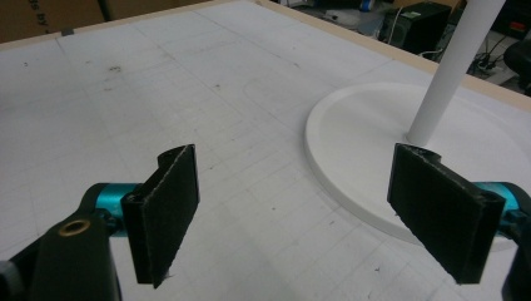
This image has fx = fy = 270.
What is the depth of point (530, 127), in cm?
27.0
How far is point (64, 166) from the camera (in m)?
0.24
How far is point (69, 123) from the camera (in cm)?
29.1
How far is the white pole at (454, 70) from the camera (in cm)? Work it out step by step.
Actual size: about 1.7 cm
Edge pixels: (441, 63), (463, 75)
Size in pixels = sqrt((463 - 441)^2 + (75 - 63)^2) = 25 px
Depth = focal length * actual size / size in pixels = 270 * 1.7 / 25 = 18.4 cm
